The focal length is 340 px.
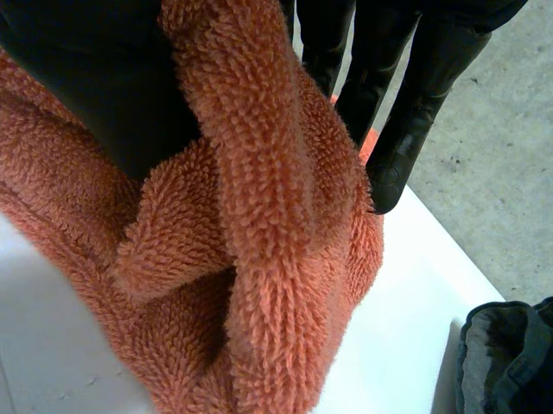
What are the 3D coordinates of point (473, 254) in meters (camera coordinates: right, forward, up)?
(0.297, 0.500, -0.074)

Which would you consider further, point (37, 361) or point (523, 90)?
point (523, 90)

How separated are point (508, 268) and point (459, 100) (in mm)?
253

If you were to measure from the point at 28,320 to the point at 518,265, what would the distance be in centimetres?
55.9

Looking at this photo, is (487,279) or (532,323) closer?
(532,323)

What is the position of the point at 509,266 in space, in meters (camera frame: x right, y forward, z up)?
(0.333, 0.476, -0.089)

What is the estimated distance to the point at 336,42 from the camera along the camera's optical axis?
0.125m

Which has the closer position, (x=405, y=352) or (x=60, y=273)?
(x=60, y=273)

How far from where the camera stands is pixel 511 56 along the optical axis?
1.511ft

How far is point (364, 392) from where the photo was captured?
0.505ft

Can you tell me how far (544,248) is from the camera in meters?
0.452

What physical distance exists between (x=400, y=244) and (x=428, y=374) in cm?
14.0

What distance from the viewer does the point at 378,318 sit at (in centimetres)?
20.4

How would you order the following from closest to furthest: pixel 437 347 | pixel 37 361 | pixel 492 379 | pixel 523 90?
pixel 37 361, pixel 492 379, pixel 437 347, pixel 523 90

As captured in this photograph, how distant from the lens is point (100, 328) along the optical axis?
9.8 centimetres

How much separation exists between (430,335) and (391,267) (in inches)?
2.17

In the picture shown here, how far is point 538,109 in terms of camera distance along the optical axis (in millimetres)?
447

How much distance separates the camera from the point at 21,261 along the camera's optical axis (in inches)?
3.79

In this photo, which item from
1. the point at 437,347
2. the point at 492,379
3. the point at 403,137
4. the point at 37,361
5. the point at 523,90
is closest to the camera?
the point at 37,361

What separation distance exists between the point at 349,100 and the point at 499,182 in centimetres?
45.6

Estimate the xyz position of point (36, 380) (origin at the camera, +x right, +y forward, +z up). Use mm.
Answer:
(-57, 81, -43)

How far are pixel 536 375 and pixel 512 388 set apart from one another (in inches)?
0.58

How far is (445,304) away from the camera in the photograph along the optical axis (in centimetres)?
29.6
